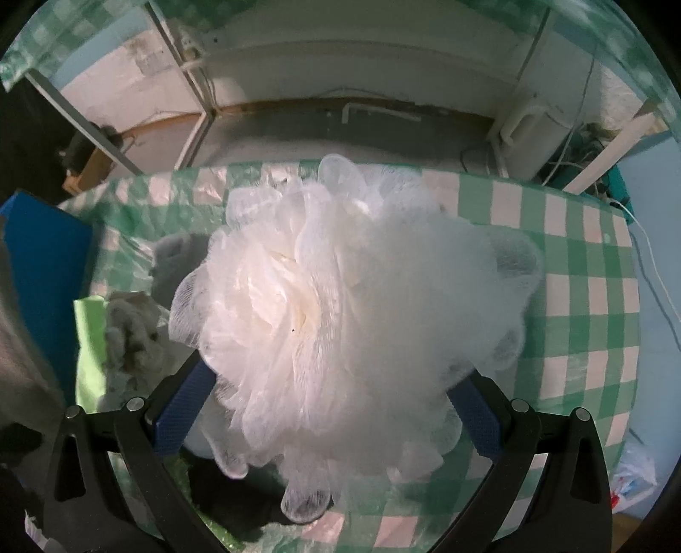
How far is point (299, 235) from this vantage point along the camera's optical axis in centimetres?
9.3

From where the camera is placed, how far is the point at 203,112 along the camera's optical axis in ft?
2.17

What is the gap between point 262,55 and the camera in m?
0.48

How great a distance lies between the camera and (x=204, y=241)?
15.8cm

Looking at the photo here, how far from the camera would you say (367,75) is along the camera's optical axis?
1.743 feet

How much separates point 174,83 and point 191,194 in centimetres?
73.7

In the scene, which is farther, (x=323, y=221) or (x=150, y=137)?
(x=150, y=137)

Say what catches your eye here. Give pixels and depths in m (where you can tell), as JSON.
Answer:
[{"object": "white mesh bath pouf", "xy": [341, 306]}, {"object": "checked tablecloth", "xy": [575, 298]}, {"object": "light green cloth", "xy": [87, 340]}, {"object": "crumpled plastic bag", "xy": [132, 340], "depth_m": 0.099}, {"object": "white kettle", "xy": [528, 132], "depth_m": 0.416}]

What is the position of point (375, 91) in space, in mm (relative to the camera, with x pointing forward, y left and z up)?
(583, -125, 504)

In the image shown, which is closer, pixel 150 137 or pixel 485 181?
pixel 485 181

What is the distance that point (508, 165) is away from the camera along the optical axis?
1.778 ft

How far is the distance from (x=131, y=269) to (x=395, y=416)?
22.6 centimetres

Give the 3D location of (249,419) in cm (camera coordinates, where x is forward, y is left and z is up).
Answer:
(8.4, 3.0, -5.3)

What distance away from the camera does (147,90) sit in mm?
549

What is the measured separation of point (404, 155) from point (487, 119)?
0.31m

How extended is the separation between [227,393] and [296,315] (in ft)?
0.15

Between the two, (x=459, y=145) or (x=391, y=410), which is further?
(x=459, y=145)

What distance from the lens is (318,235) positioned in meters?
0.09
